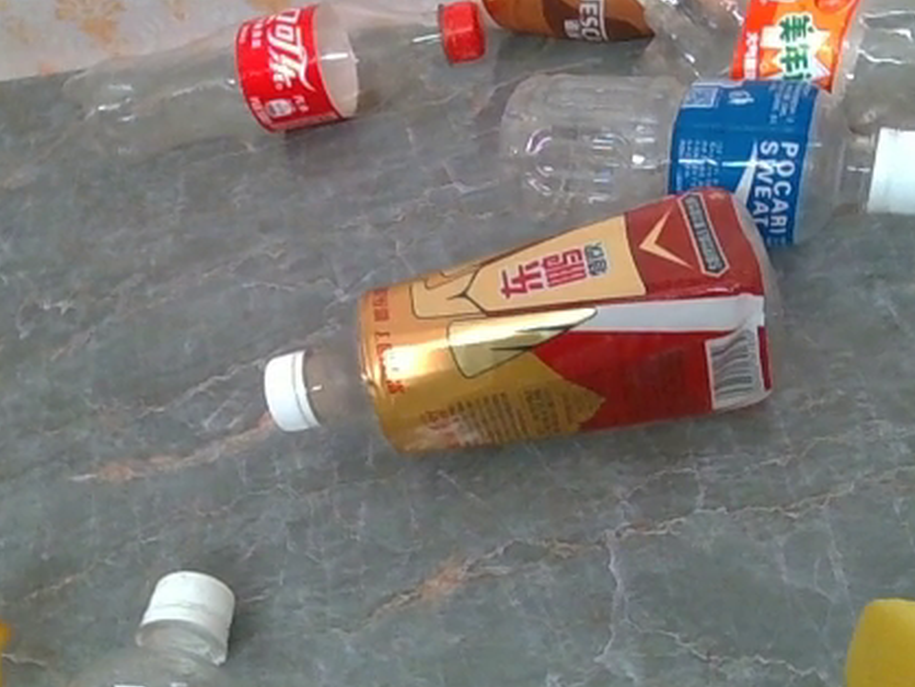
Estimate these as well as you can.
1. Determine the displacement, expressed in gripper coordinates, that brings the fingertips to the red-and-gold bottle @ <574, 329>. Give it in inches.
2.0 in right, 2.1 in down, 7.1 in forward.
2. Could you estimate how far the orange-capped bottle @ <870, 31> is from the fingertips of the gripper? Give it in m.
0.334 m.
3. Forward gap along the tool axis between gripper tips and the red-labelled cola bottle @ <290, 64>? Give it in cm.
38.8 cm.
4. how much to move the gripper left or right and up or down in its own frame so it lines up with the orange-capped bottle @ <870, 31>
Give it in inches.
7.0 in right, 1.1 in up.
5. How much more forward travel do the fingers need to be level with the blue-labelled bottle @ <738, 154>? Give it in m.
0.233 m.
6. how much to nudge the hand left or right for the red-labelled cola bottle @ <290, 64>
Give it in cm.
6.7 cm left.
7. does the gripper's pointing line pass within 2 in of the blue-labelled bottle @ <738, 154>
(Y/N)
N.
